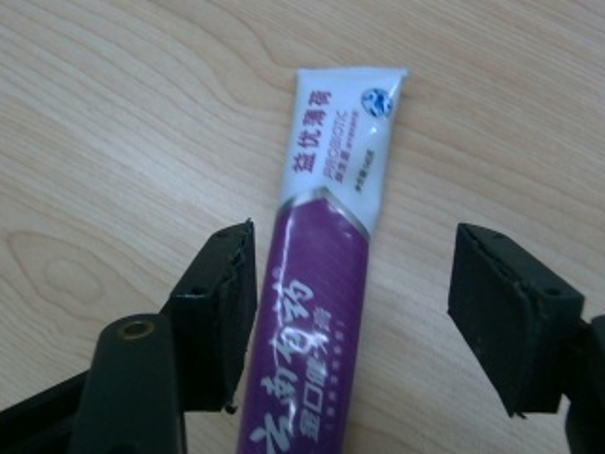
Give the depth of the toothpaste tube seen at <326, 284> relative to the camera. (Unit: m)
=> About 0.132 m
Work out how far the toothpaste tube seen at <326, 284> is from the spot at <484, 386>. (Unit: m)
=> About 0.068 m
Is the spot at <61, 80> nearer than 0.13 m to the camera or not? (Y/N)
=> N
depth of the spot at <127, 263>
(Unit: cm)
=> About 15.8 cm
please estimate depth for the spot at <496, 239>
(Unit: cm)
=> About 8.9 cm
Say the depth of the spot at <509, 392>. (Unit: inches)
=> About 2.9 in
